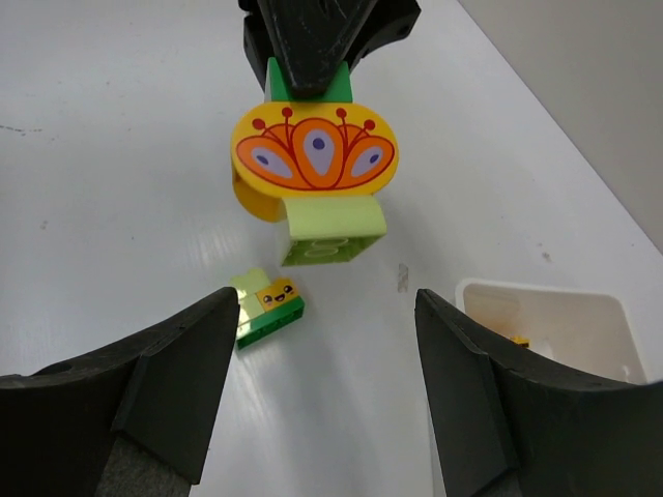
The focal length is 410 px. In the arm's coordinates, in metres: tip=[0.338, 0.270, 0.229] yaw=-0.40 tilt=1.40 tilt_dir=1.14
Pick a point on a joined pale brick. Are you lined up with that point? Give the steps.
Joined pale brick: pixel (334, 230)
Going straight down, the gripper lands at: (289, 399)
Error right in the image ≈ -0.001 m
Error up in the image ≈ 0.010 m
Image right, in the arm's axes = (cos(yaw), sin(yaw)) = (cos(-0.40), sin(-0.40)) = (0.921, -0.389)
Image up, in the arm's axes = (-sin(yaw), cos(yaw)) = (0.389, 0.921)
Move = error right × image right + error up × image up = -0.001 × (0.921, -0.389) + 0.010 × (0.389, 0.921) = (0.003, 0.010) m
New position = tip + move = (0.338, 0.270) + (0.003, 0.010) = (0.341, 0.280) m
Length of the move = √(0.003² + 0.010²) = 0.010 m
Lined up (within 0.02 m)? 0.010 < 0.02, so yes
